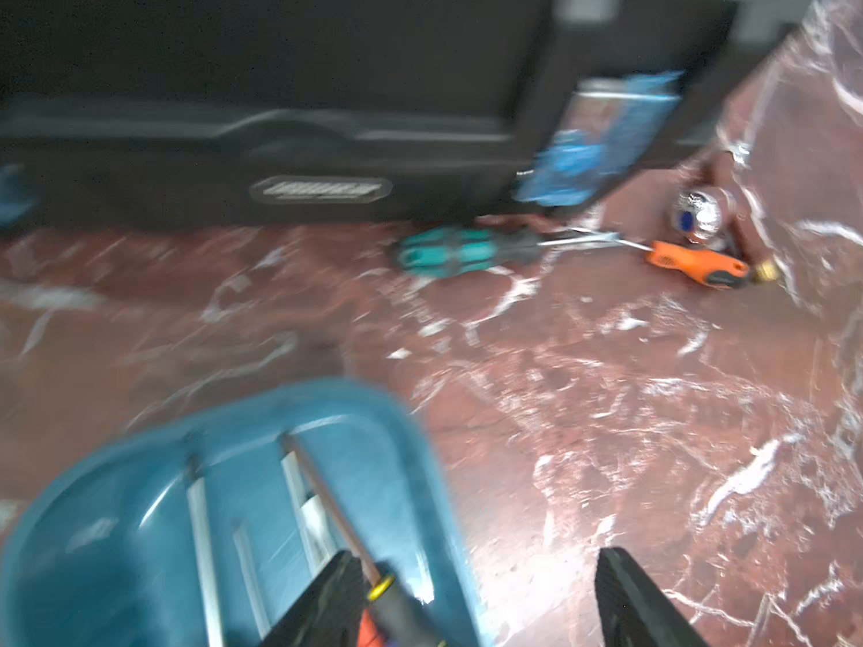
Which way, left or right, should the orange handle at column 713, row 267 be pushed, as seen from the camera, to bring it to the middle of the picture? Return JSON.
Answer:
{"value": "left"}
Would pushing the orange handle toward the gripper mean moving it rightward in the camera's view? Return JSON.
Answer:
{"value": "no"}
